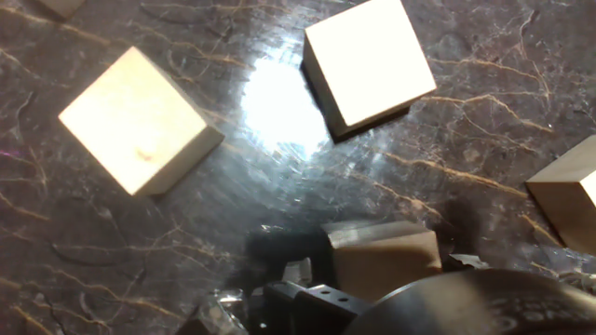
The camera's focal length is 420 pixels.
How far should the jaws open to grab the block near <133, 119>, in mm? 62 millimeters.
